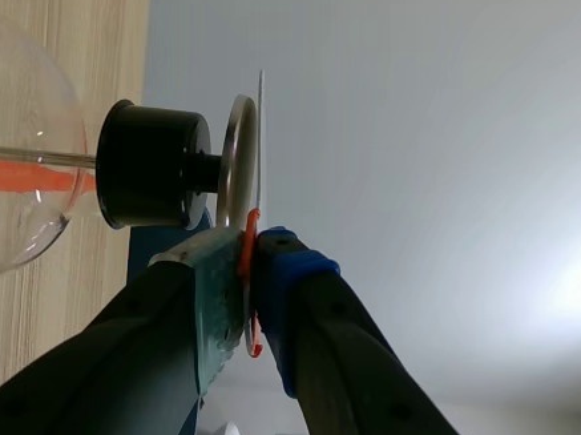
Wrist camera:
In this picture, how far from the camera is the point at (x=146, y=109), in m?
Approximately 0.157 meters.
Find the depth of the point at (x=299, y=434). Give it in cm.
Approximately 278.2 centimeters.
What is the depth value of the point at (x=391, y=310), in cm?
Approximately 206.3 centimeters.
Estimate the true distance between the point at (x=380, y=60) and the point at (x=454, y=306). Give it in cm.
Approximately 114.7 centimeters.
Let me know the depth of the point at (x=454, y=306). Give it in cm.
Approximately 198.8 centimeters.
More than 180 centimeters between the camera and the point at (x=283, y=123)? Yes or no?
No.
